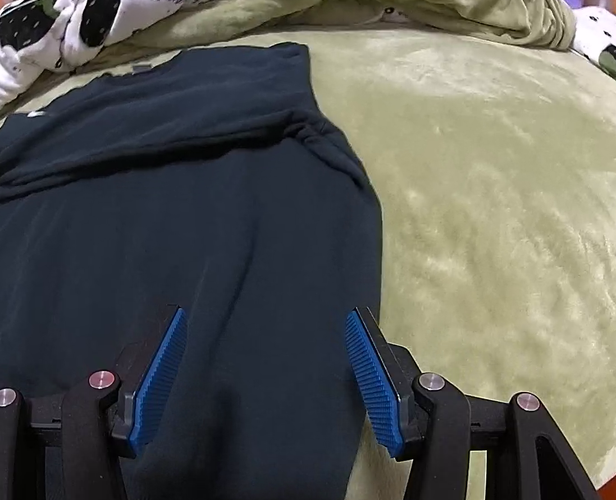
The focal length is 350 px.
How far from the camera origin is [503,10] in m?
0.500

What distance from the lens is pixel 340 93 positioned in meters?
0.371

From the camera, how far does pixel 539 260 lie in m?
0.206

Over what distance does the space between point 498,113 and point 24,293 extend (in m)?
0.499

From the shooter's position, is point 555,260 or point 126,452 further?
point 555,260

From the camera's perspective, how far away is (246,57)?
44.5 cm

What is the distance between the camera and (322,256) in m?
0.213

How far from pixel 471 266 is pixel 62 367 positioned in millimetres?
270

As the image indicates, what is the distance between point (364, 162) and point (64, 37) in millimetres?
698

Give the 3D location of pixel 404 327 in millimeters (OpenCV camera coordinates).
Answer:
(56, 44, 189)

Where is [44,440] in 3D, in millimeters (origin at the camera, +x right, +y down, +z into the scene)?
(-63, 50, 58)

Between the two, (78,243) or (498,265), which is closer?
(498,265)

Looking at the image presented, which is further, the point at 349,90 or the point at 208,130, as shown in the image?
the point at 349,90

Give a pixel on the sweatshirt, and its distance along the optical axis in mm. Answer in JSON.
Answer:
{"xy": [147, 203], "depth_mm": 265}

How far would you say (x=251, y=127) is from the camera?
28.7cm

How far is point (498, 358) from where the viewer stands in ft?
0.558

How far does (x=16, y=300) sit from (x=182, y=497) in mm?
201

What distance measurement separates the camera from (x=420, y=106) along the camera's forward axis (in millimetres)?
345
